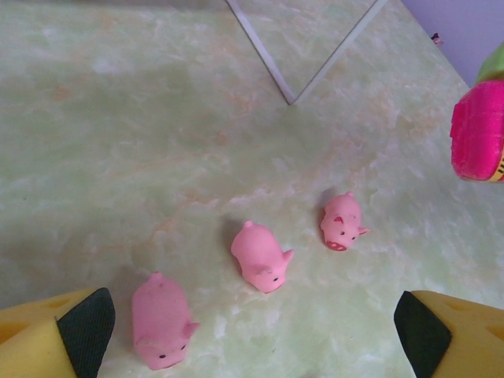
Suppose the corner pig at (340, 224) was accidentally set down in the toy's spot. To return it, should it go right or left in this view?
right

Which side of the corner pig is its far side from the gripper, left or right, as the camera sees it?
right

